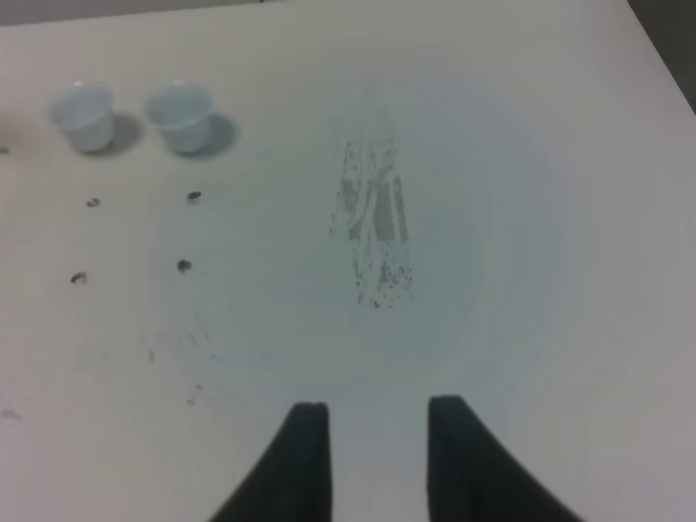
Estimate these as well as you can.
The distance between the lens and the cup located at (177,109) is 0.52 metres.
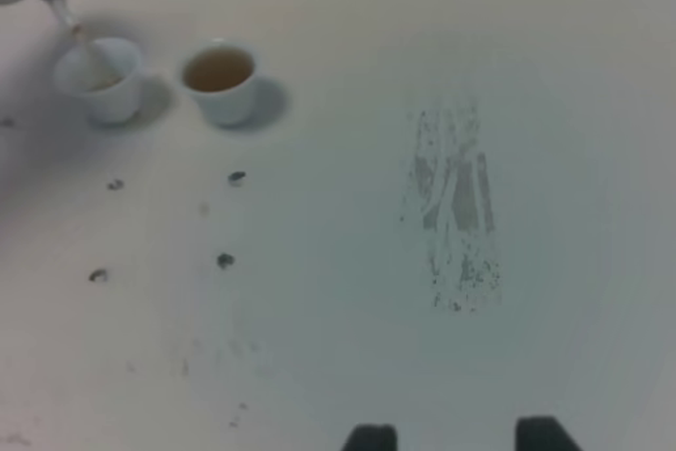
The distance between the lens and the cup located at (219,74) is 0.52 metres.
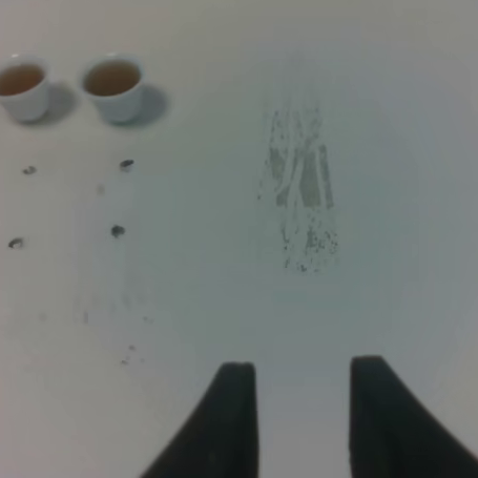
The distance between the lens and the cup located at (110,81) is 0.52 metres.
